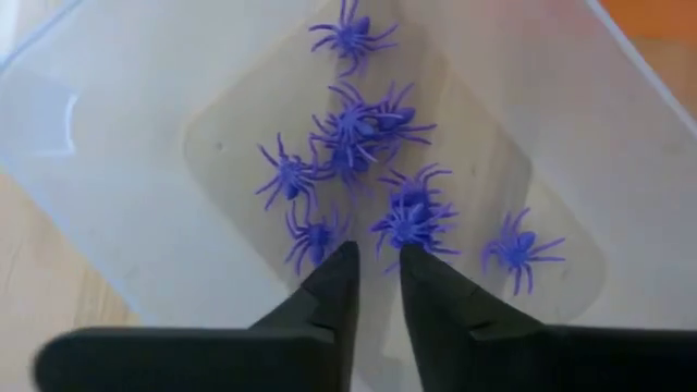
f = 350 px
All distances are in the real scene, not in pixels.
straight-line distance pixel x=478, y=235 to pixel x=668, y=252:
80 millimeters
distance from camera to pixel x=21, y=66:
144 millimeters
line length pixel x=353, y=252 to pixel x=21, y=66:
159 millimeters
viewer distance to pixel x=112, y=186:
146 millimeters
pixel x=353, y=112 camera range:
143 millimeters
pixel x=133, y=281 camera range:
147 millimeters
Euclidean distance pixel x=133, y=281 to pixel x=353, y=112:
116 millimeters
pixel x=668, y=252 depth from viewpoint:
145 millimeters
